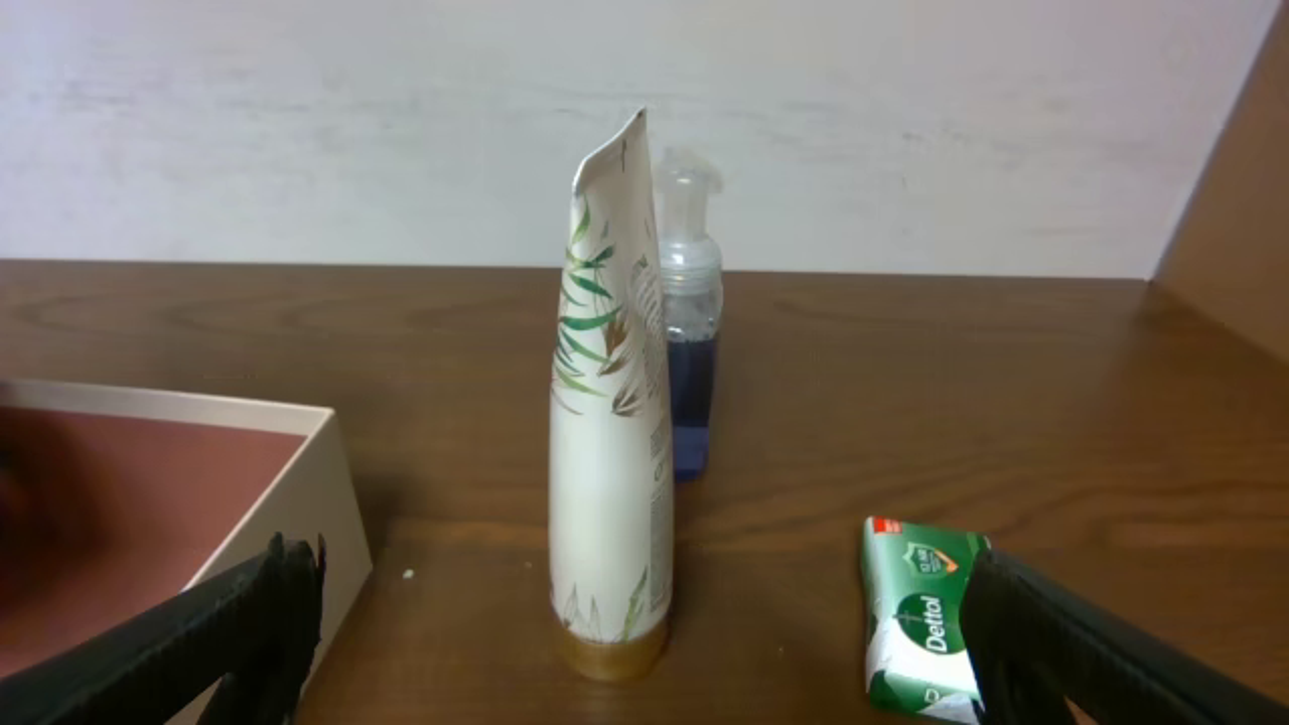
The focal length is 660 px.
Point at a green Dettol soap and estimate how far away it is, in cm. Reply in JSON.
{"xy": [919, 556], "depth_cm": 29.0}
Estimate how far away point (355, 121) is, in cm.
53.4
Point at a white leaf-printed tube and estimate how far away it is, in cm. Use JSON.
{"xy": [611, 403], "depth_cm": 19.9}
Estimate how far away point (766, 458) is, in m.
0.387
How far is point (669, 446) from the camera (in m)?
0.228
